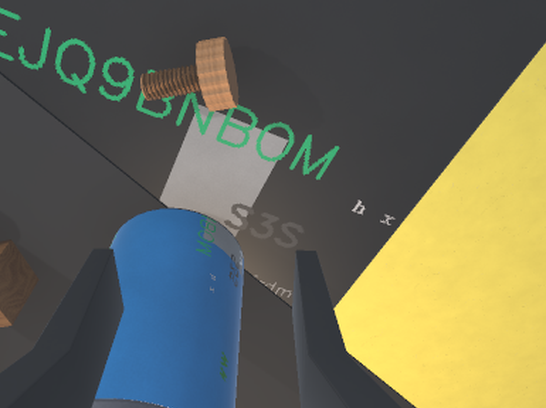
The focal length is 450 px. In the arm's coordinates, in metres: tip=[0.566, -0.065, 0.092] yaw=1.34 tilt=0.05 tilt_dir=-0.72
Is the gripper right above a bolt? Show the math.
Bolt: at (209, 77)
Spot straight below the gripper: (238, 73)
Gap right in the picture ≈ -0.009 m
Gap up in the picture ≈ 0.009 m
Picture right, in the arm's axes = (cos(yaw), sin(yaw)) = (cos(1.34), sin(1.34)) = (0.229, 0.973)
Picture up, in the arm's axes = (-sin(yaw), cos(yaw)) = (-0.973, 0.229)
Move = gap right · picture right + gap up · picture up = -0.009 · (0.229, 0.973) + 0.009 · (-0.973, 0.229) = (-0.011, -0.007) m
New position = tip + move = (0.566, -0.065) + (-0.011, -0.007) = (0.555, -0.072) m
Distance to move = √((-0.011)² + (-0.007)²) = 0.013 m
Lined up (within 0.02 m)? 0.013 < 0.02, so yes
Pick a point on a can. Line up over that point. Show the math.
Can: at (165, 366)
Spot straight below the gripper: (238, 73)
Gap right in the picture ≈ -0.022 m
Gap up in the picture ≈ -0.073 m
Picture right, in the arm's axes = (cos(yaw), sin(yaw)) = (cos(1.34), sin(1.34)) = (0.229, 0.973)
Picture up, in the arm's axes = (-sin(yaw), cos(yaw)) = (-0.973, 0.229)
Move = gap right · picture right + gap up · picture up = -0.022 · (0.229, 0.973) + (-0.073) · (-0.973, 0.229) = (0.066, -0.038) m
New position = tip + move = (0.566, -0.065) + (0.066, -0.038) = (0.632, -0.103) m
Distance to move = √(0.066² + (-0.038)²) = 0.076 m
Lined up before the move (within 0.02 m)? 0.076 ≥ 0.02, so no
